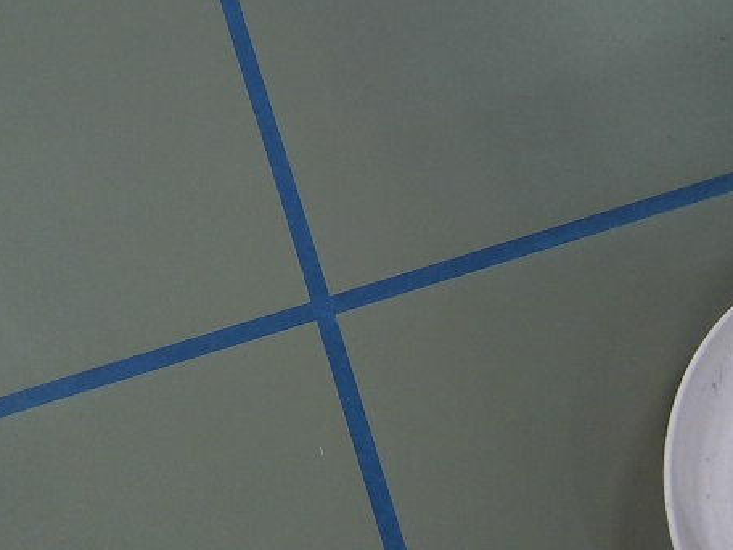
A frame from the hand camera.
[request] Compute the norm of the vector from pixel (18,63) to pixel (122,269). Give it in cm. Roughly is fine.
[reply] Best guess: 13 centimeters.
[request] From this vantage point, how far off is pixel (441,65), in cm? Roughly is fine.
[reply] That's 41 centimeters.
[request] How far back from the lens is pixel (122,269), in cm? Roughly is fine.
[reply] It's roughly 39 centimeters from the lens.
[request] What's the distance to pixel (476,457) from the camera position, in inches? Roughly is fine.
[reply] Around 14 inches.
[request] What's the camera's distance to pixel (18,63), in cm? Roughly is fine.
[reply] 41 centimeters, roughly.
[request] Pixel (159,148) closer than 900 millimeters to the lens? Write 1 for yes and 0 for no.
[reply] 1
